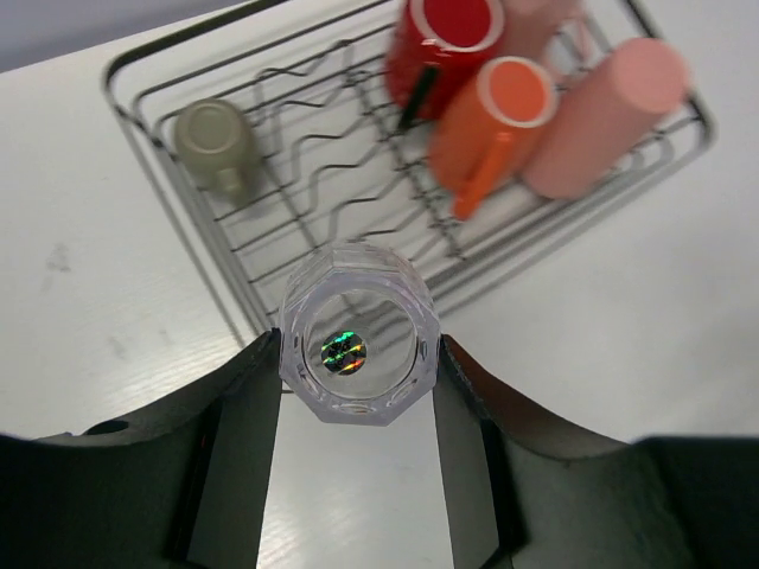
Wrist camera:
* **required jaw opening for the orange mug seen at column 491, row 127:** 7.5 cm
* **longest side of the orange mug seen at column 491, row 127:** 11.9 cm
